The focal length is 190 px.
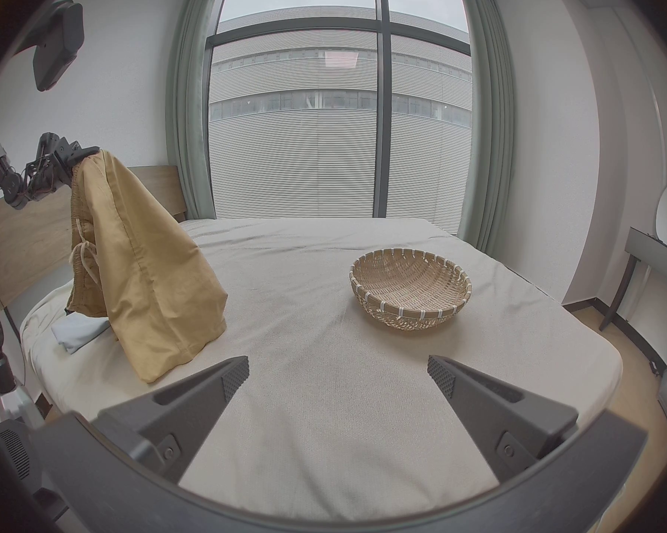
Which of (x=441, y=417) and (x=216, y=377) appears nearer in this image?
(x=216, y=377)

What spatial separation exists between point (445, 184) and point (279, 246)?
4.500 ft

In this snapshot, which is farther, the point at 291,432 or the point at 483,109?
the point at 483,109

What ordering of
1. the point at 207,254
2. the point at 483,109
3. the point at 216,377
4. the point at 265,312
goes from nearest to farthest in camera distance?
the point at 216,377, the point at 265,312, the point at 207,254, the point at 483,109

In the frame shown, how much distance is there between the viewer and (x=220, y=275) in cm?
56.9

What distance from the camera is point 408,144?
1.23 m

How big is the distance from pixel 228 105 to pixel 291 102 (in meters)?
0.53

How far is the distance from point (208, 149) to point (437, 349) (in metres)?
1.93

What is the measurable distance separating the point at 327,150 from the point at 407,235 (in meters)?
0.92

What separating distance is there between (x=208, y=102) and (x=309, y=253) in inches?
65.36

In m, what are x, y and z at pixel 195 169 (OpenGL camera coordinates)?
(-1.072, 0.746, -1.201)

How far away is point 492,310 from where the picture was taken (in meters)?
0.40

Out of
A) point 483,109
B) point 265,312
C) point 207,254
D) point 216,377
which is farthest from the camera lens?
point 483,109

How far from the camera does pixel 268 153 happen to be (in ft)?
4.38

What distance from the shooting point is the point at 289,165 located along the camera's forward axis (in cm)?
138.2

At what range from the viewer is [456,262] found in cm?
65.8

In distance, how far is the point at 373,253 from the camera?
0.52 meters

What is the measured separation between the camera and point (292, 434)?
0.634ft

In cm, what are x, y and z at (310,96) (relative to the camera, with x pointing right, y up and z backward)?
(-17.7, 128.9, -116.0)

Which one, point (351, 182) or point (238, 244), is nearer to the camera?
point (238, 244)

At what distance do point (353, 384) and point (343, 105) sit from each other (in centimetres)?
168.6

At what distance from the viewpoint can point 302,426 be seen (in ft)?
0.67

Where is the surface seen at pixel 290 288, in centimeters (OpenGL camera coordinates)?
(-11.4, -6.0, -50.8)
